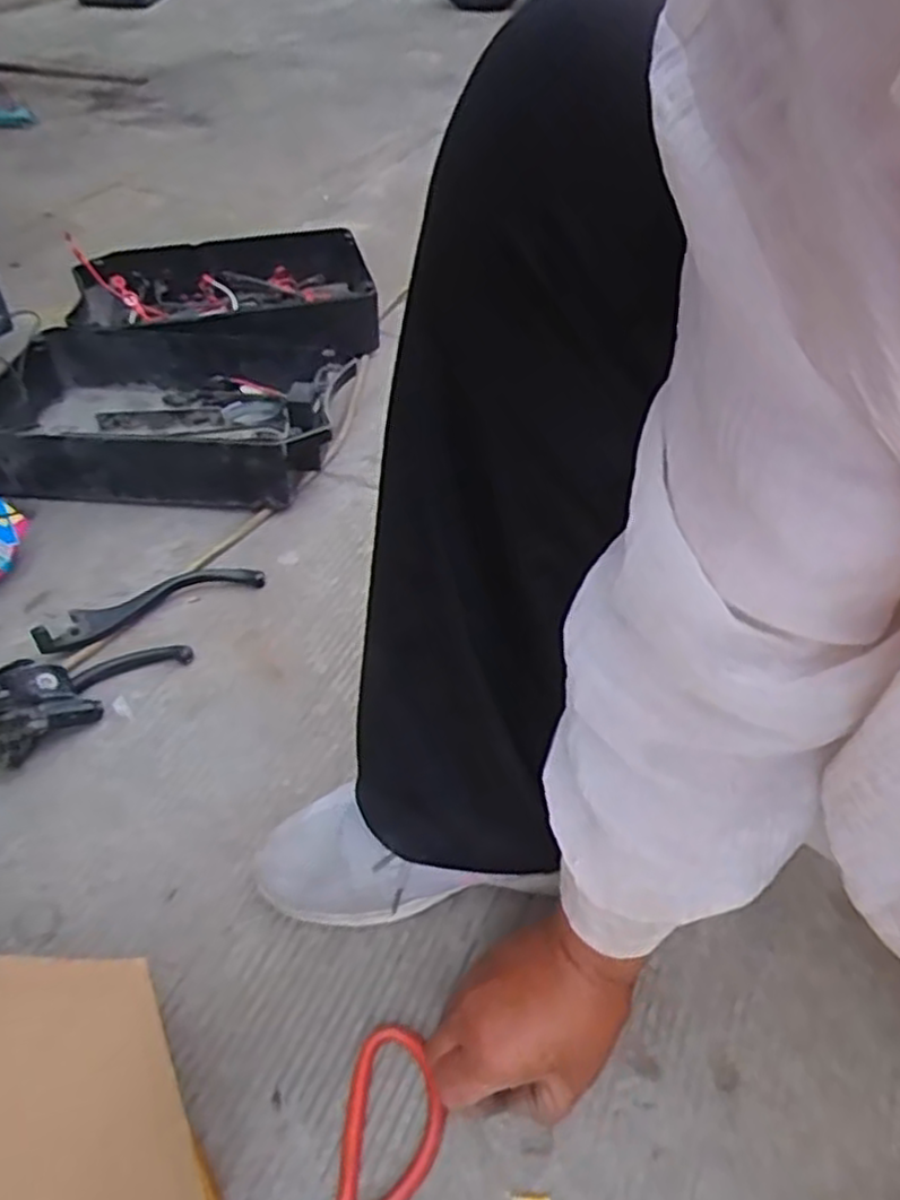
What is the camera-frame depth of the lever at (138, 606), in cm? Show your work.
Edge pixels: (36, 647), (258, 571)
Real span parallel to the image plane ≈ 20.2 cm
Apparent span = √((258 - 36)² + (647 - 571)²) = 235 px
Focal length ≈ 820 px
Distance = focal length · real span / apparent span = 820 · 20.2 / 235 = 70.5 cm
